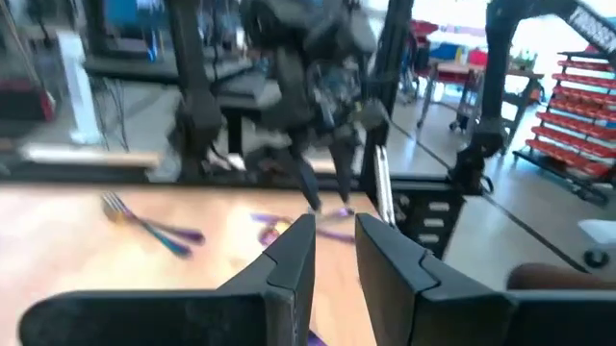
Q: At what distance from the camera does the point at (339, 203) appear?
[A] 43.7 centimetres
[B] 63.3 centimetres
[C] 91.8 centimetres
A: B
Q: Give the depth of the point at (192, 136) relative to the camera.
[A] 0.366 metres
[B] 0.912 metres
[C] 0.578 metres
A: C
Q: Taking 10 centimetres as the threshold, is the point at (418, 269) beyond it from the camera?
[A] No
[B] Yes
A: A
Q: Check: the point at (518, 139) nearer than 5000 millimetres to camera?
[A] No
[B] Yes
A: B
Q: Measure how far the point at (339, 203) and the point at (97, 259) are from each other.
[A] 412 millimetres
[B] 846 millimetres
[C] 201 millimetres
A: A
